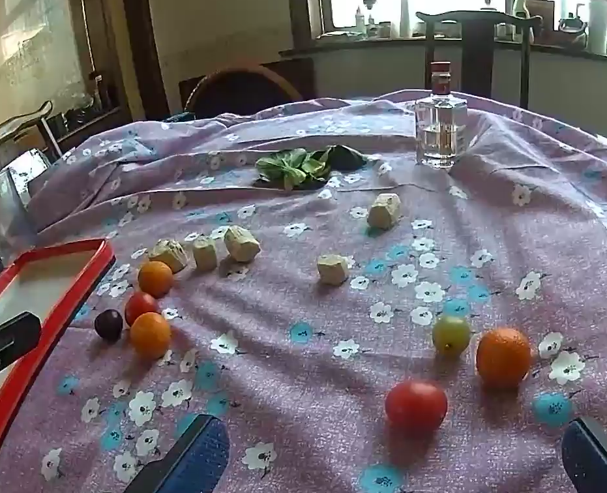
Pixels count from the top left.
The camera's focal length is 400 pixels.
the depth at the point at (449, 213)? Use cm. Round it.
37 centimeters
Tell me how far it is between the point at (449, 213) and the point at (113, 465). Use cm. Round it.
37 centimeters
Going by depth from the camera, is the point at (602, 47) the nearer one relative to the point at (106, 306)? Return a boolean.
false
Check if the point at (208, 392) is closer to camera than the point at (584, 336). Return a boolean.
false
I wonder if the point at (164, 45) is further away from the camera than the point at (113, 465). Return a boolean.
true
